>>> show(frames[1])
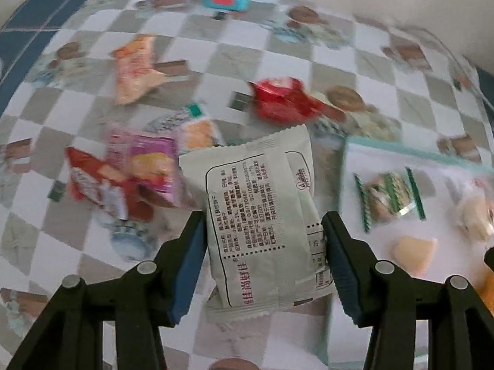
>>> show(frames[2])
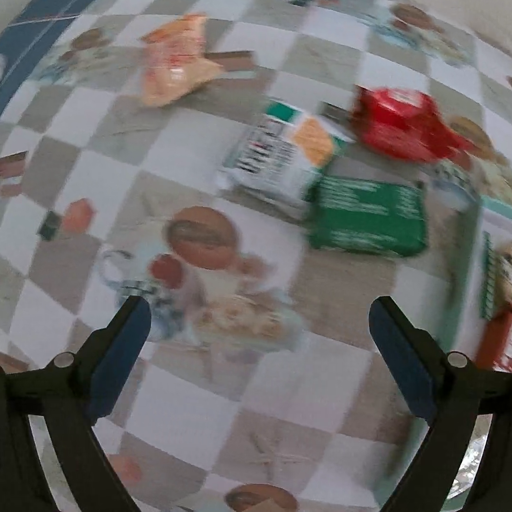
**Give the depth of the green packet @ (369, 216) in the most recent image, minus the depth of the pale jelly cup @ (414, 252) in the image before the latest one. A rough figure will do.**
-0.06 m

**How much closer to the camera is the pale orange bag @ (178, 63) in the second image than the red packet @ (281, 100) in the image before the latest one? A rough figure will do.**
0.06 m

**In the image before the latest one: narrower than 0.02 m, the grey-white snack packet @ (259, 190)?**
no

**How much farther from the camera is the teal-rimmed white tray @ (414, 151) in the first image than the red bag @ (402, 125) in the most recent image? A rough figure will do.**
0.12 m

